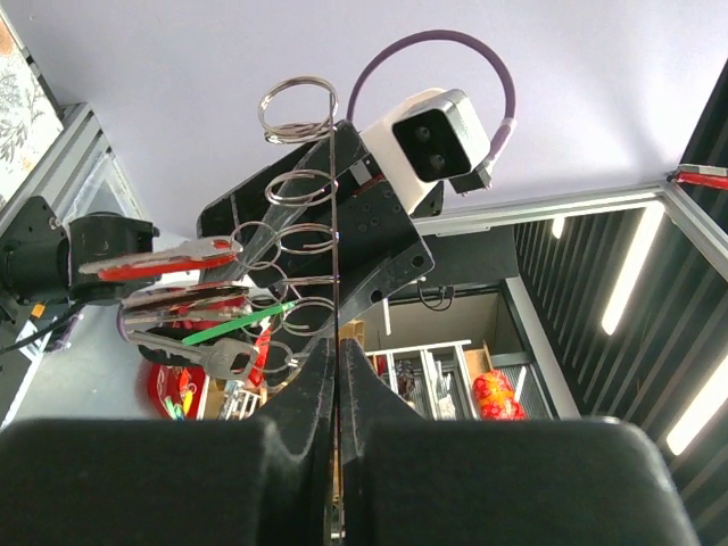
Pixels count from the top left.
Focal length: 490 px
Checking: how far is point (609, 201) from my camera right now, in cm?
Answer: 91.0 cm.
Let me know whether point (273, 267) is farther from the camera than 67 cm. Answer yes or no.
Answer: No.
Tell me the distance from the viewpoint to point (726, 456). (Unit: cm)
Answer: 267.8 cm.
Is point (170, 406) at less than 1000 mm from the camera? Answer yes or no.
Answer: Yes.
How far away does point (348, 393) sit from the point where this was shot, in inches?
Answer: 3.8 in.
